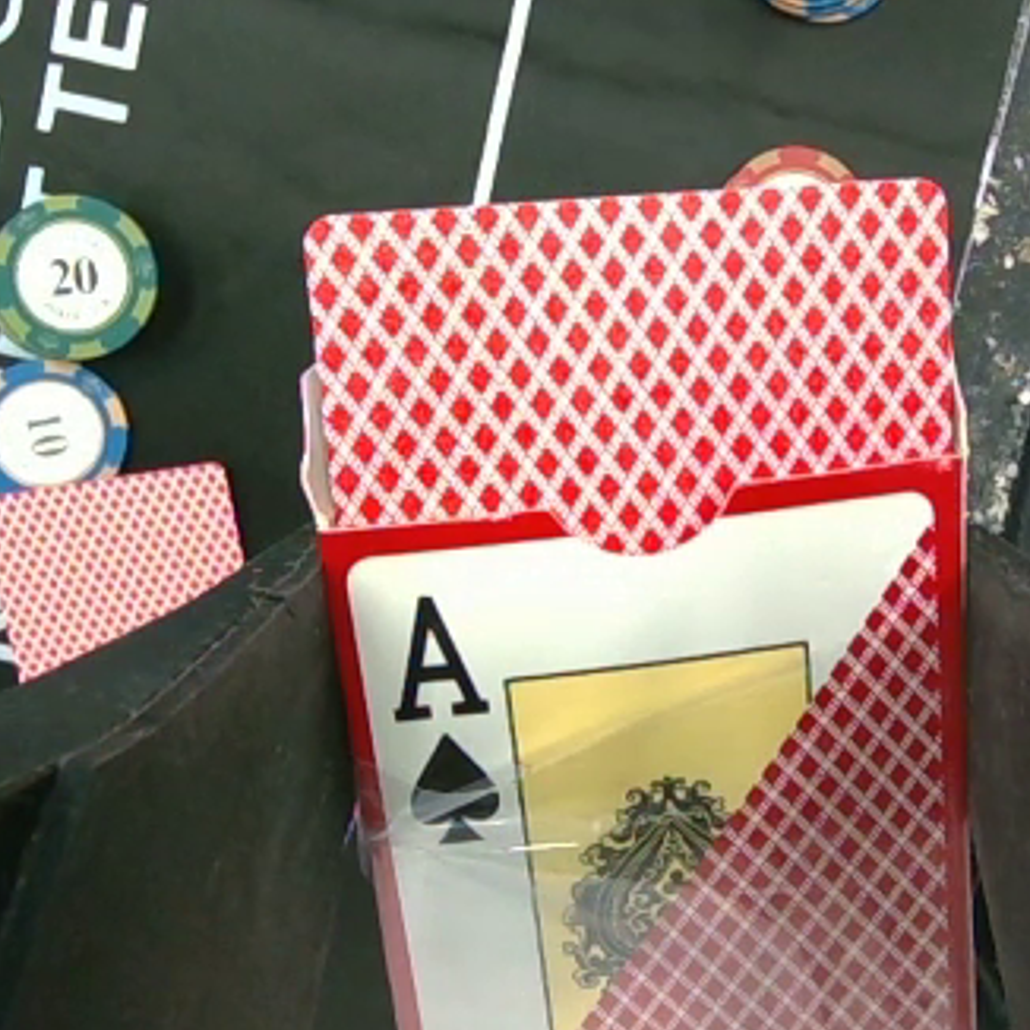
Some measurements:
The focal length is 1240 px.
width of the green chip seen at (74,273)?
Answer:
about 1.7 in
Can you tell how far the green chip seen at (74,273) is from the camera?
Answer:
about 11.8 in
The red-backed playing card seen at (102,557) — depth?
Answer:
about 12.8 in
